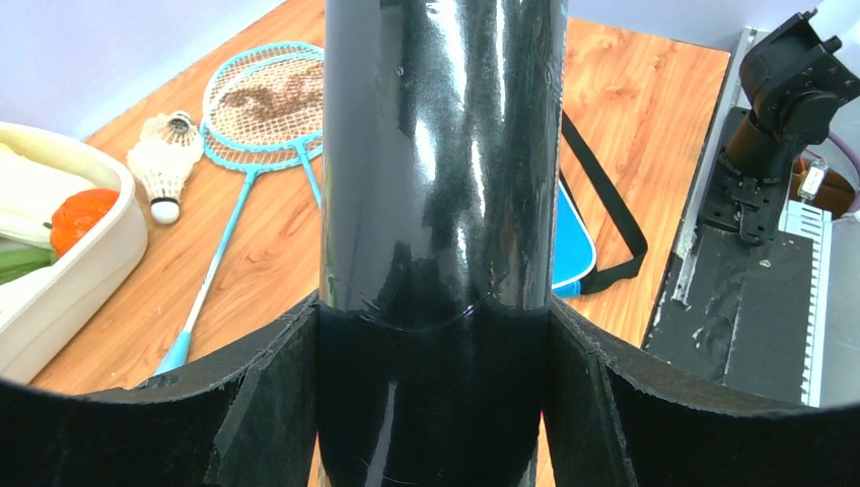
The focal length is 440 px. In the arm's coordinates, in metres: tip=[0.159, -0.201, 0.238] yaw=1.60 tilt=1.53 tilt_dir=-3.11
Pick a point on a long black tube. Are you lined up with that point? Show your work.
Long black tube: pixel (446, 66)
Spot straight below the gripper: (433, 299)
Gap right in the image ≈ 0.008 m
Gap up in the image ≈ 0.011 m
Image right, in the arm's axes = (cos(yaw), sin(yaw)) = (cos(1.60), sin(1.60)) = (-0.029, 1.000)
Image up, in the arm's axes = (-sin(yaw), cos(yaw)) = (-1.000, -0.029)
Move = gap right * image right + gap up * image up = 0.008 * (-0.029, 1.000) + 0.011 * (-1.000, -0.029) = (-0.011, 0.008) m
New position = tip + move = (0.159, -0.201) + (-0.011, 0.008) = (0.148, -0.193) m
Distance to move = sqrt((-0.011)^2 + 0.008^2) = 0.014 m
Lined up (within 0.02 m)? 0.014 < 0.02, so yes
